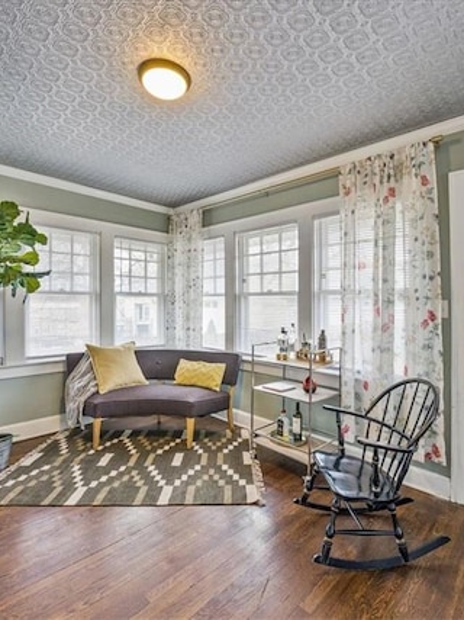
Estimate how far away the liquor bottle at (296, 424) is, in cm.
291.0
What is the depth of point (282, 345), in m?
3.34
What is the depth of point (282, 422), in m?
3.04
